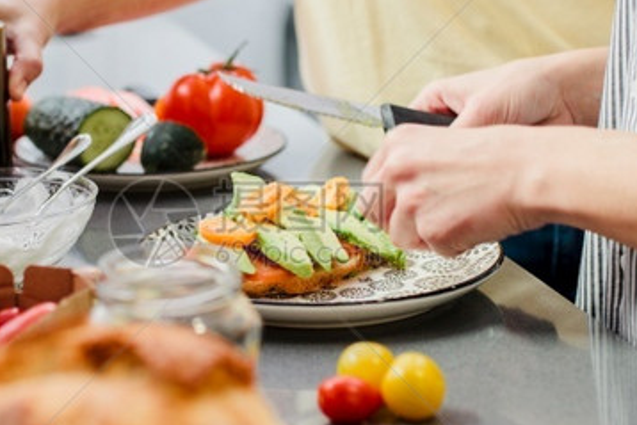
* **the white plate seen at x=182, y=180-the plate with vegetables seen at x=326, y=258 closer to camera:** The plate with vegetables
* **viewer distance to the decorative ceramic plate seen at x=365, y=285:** 1.52 m
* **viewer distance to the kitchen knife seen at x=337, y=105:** 1.63 m
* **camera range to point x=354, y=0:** 1.96 m
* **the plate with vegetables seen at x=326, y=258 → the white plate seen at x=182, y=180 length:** 0.31 m
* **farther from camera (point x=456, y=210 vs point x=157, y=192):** Point x=157, y=192
